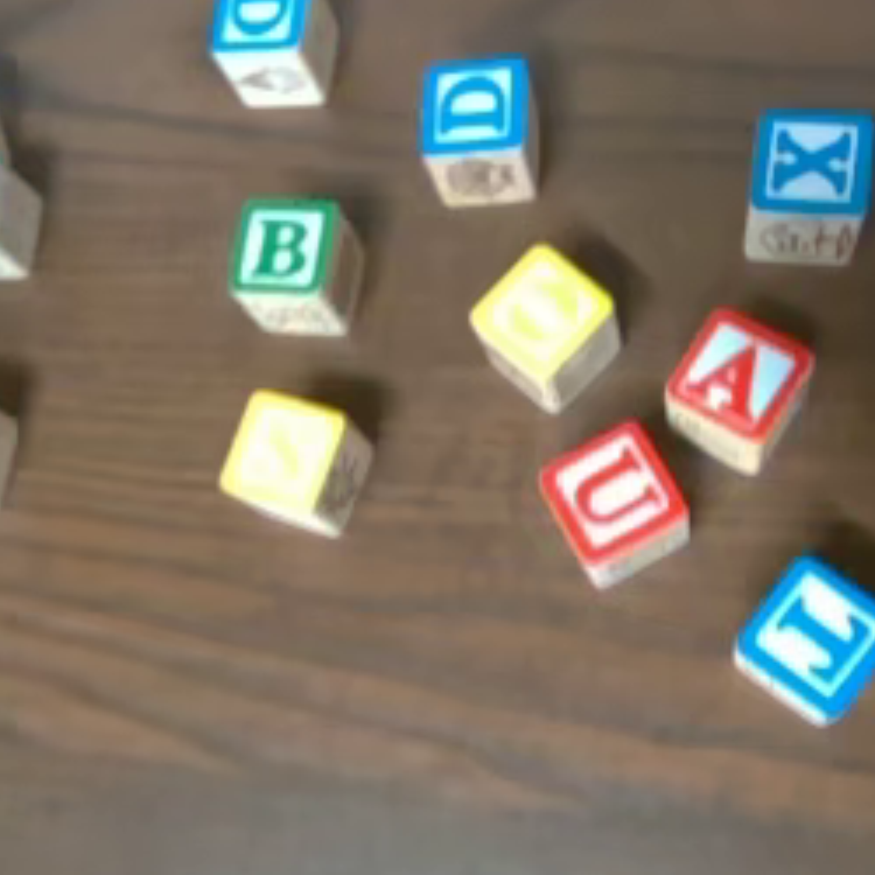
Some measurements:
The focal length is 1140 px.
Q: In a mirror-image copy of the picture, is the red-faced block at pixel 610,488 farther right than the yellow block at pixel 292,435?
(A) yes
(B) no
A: (B)
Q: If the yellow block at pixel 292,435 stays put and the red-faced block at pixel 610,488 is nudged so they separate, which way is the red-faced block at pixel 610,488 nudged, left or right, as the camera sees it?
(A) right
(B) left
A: (A)
